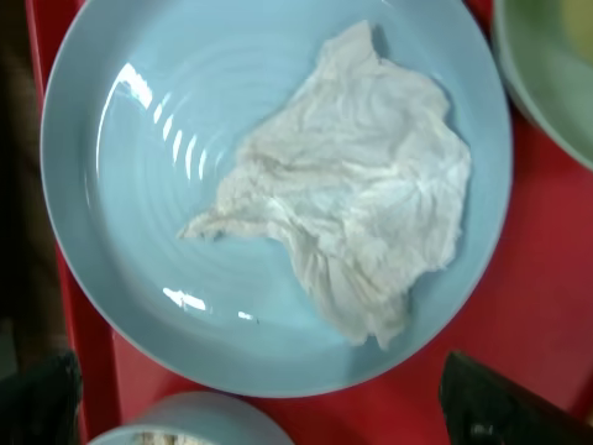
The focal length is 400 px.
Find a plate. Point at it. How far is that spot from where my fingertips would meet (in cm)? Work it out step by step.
Where the fingertips would meet: at (258, 368), depth ≈ 9.5 cm
Plate: at (177, 69), depth ≈ 17.3 cm
Forward = object depth - fingertip depth = 17.3 - 9.5 = 7.8 cm
Right of the fingertips ≈ -3.5 cm
Down from the fingertips ≈ -10.0 cm
Distance = sqrt(forward^2 + right^2 + down^2) = sqrt(7.8^2 + (-3.5)^2 + (-10.0)^2) = 13.2 cm
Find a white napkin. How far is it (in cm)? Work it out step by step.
Location: (344, 186)
Opposite edges: (296, 275), (429, 80)
Size in the image = sqrt((429 - 296)^2 + (275 - 80)^2) = 236 px
Real size ≈ 9.1 cm
Depth = focal length * real size / size in the image = 400 * 9.1 / 236 = 15.4 cm
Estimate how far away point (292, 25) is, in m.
0.156
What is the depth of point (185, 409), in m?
0.183
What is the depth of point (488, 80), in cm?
13.0
